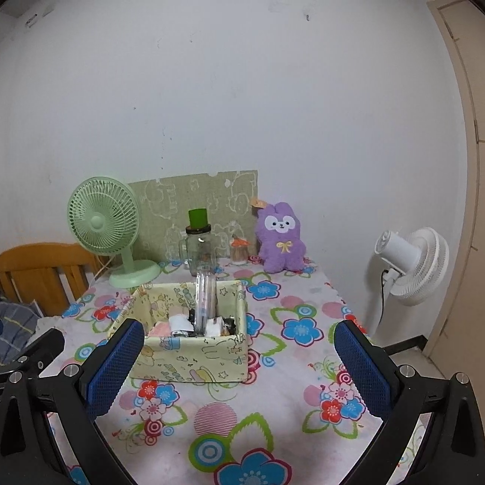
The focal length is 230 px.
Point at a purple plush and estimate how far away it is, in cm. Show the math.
Location: (280, 237)
Edges: (256, 239), (300, 233)
Size in the image = √((300 - 256)² + (239 - 233)²) = 44 px
Real size ≈ 13.2 cm
Depth = focal length · real size / size in the image = 230 · 13.2 / 44 = 69.0 cm
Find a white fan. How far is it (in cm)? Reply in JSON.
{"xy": [416, 265], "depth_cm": 60.0}
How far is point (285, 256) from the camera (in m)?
0.634
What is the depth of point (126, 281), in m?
0.618
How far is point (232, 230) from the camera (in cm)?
75.9
